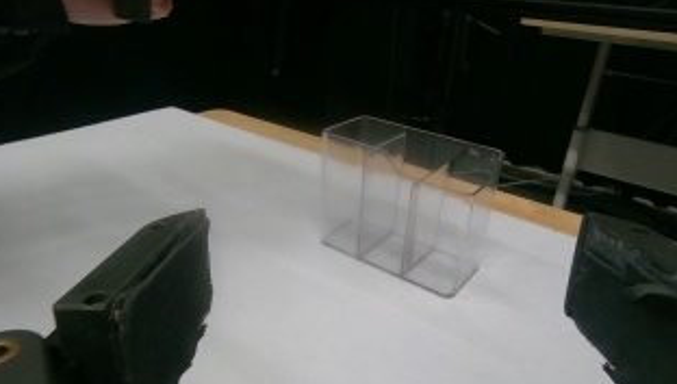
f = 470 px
As far as I can tell, the spot at pixel (x=656, y=218) is 1890 mm from the camera.
As far as I can tell, the spot at pixel (x=326, y=137) is 367 mm from the camera.
As far as I can tell, the spot at pixel (x=87, y=178) is 509 mm from the camera.
As far as I can tell, the spot at pixel (x=450, y=356) is 294 mm from the camera.
